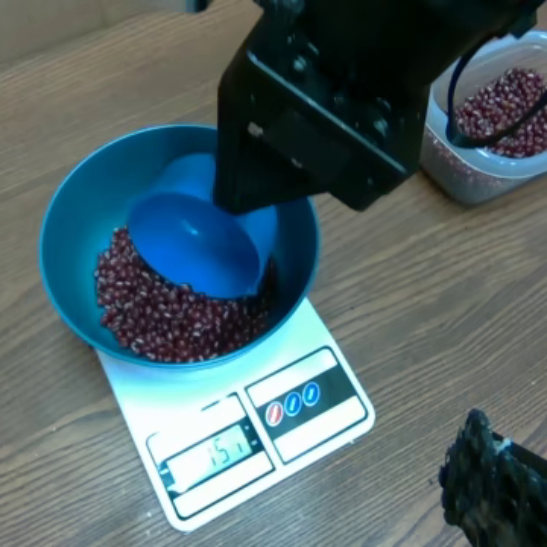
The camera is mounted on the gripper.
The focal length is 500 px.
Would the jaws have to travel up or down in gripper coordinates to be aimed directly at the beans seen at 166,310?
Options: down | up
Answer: down
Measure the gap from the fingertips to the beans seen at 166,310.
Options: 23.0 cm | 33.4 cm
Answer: 23.0 cm
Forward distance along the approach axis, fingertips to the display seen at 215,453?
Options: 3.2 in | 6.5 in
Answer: 6.5 in
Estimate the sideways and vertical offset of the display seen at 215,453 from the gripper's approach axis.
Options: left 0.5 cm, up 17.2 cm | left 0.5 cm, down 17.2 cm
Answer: left 0.5 cm, down 17.2 cm
